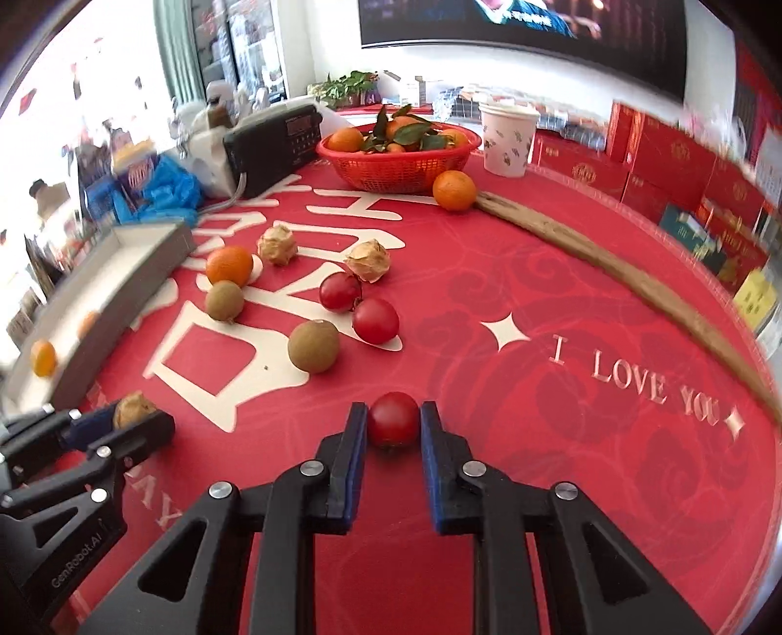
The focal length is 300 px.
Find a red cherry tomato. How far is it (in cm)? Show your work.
Location: (394, 420)
Edges: (393, 448), (394, 391)
Span in the image = sqrt((394 - 393)^2 + (448 - 391)^2) = 57 px
Real span ≈ 2.3 cm
Distance from the camera = focal length * real span / span in the image = 300 * 2.3 / 57 = 12.1 cm
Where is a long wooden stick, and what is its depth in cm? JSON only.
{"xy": [611, 274], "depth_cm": 18.5}
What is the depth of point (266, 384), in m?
0.146
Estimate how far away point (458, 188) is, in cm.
22.3
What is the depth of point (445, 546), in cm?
9.4
